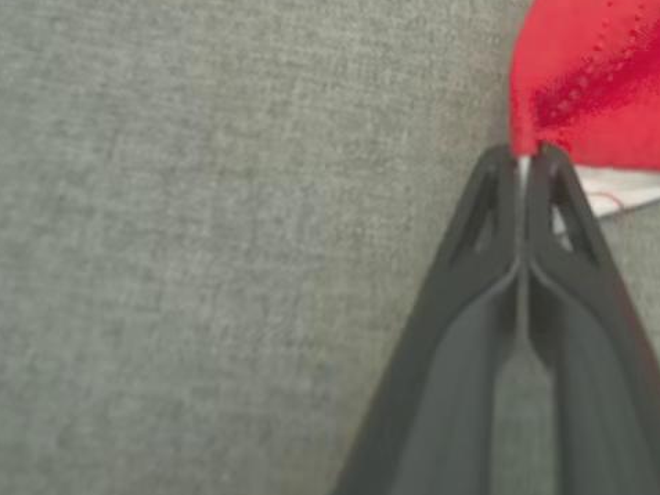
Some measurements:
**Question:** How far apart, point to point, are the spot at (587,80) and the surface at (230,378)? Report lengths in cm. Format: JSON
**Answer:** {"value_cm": 7.1}

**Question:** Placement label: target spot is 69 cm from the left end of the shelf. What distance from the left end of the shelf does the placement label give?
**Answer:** 69 cm

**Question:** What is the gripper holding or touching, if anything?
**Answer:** It is pinching the edge of a red cloth.

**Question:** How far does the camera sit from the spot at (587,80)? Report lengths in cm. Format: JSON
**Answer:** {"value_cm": 10.6}

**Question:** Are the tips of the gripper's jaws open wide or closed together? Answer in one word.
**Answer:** Closed

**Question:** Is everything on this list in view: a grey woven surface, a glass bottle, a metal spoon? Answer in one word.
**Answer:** No

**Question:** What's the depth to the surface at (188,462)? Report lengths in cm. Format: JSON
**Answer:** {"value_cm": 9.6}

